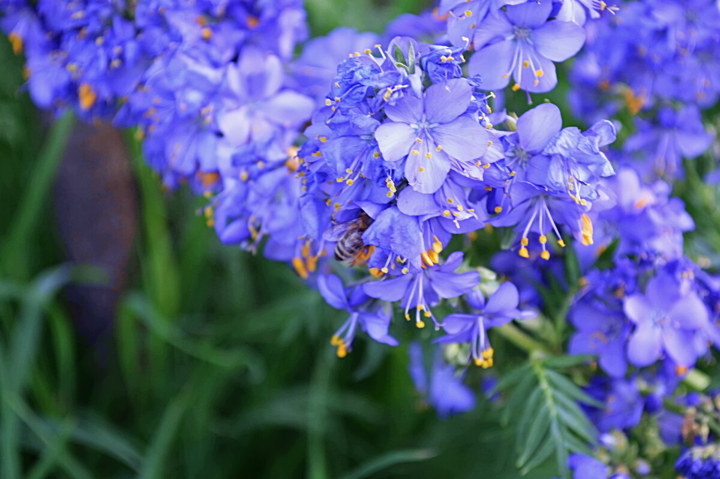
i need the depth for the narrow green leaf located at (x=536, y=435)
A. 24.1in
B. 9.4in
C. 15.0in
B. 9.4in
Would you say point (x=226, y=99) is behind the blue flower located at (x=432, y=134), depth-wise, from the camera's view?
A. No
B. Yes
B. Yes
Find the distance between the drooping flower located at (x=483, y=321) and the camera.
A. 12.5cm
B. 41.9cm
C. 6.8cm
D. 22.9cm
D. 22.9cm
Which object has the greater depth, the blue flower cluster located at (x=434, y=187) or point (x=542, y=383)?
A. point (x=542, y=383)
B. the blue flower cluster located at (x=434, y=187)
A. point (x=542, y=383)
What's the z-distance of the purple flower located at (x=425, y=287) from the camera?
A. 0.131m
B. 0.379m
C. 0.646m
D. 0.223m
D. 0.223m
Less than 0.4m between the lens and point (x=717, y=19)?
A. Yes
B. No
A. Yes
